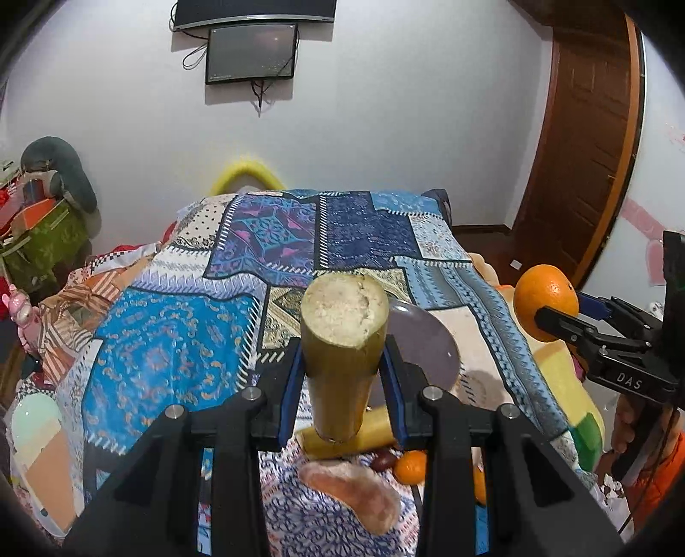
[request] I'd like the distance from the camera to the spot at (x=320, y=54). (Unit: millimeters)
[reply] 904 millimeters from the camera.
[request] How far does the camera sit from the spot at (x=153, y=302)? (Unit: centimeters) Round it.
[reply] Somewhere near 32 centimeters.
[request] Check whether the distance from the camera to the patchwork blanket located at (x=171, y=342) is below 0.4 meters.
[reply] yes
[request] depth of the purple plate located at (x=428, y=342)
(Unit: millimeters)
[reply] The purple plate located at (x=428, y=342) sits about 344 millimeters away.
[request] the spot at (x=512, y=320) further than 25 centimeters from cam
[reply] yes
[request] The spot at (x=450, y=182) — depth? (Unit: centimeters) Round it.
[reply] 158 centimeters, roughly.
